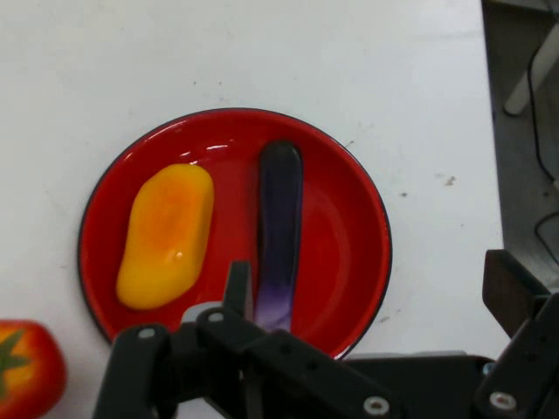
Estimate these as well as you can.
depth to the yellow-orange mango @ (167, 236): 393 mm
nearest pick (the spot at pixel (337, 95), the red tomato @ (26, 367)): The red tomato @ (26, 367)
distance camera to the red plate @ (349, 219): 458 mm
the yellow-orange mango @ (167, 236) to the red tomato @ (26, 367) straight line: 124 mm
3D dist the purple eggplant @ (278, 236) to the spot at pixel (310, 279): 50 mm
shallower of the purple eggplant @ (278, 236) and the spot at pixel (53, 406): The spot at pixel (53, 406)
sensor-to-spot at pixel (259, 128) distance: 481 mm
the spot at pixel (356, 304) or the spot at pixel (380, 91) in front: The spot at pixel (356, 304)
